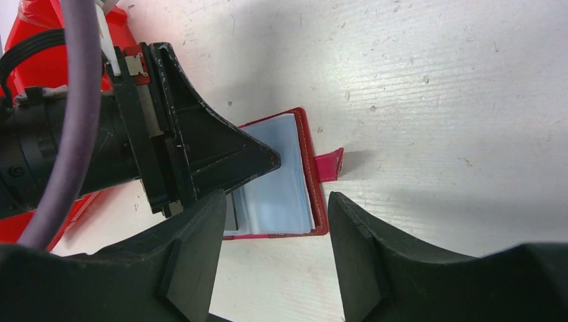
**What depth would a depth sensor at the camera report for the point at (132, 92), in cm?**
14.6

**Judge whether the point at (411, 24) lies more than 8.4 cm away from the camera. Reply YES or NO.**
YES

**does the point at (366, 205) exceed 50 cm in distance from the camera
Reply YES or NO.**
NO

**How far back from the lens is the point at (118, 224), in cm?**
39.2

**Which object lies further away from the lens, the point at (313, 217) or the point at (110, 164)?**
point at (313, 217)

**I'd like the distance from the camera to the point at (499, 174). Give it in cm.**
17.3

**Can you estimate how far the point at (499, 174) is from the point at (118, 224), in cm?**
42.2

